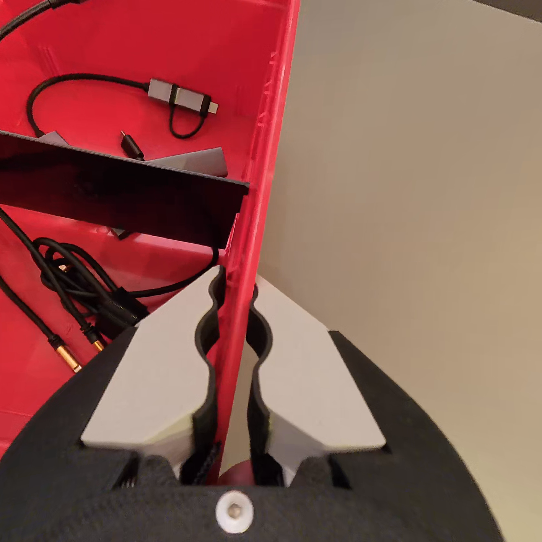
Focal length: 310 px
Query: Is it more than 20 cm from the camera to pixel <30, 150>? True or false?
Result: False
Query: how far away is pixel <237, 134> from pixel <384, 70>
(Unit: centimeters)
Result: 16.9 cm
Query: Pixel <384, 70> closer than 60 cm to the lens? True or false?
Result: True
